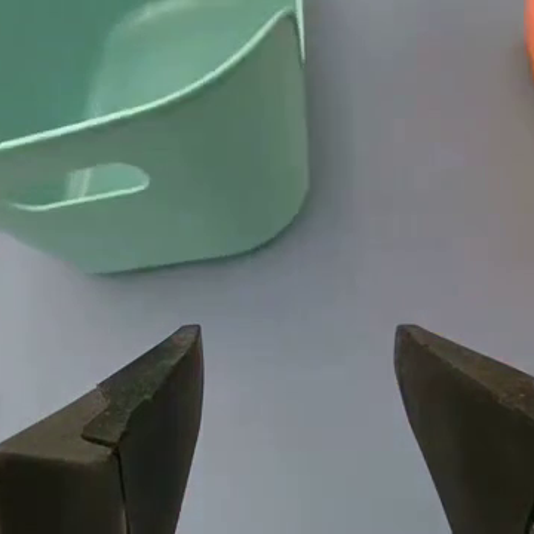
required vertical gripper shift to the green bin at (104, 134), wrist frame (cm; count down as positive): -4.4
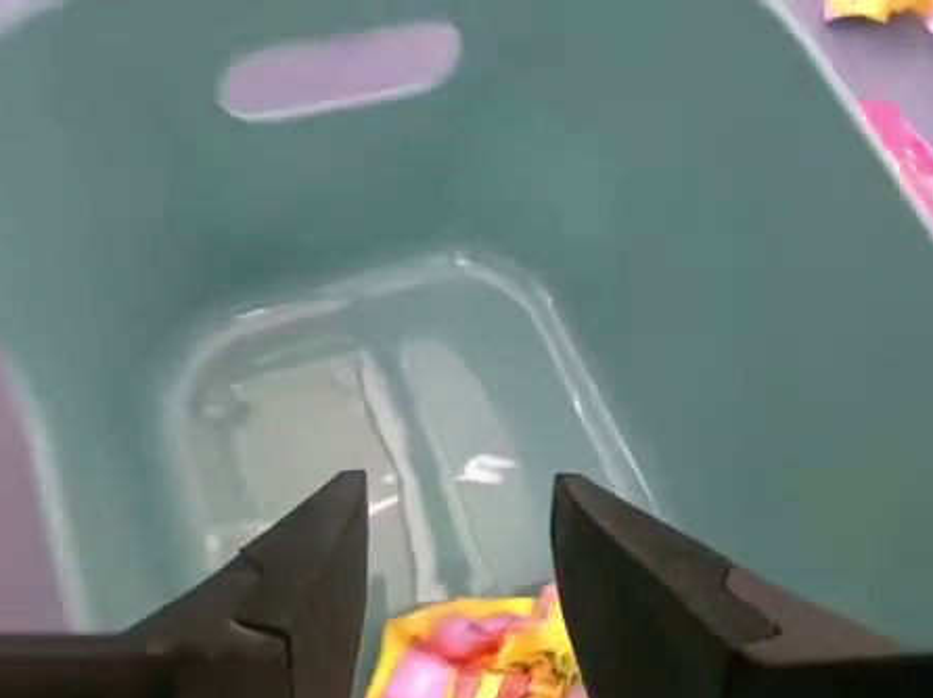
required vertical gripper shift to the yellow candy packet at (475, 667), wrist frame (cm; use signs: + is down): 7.7
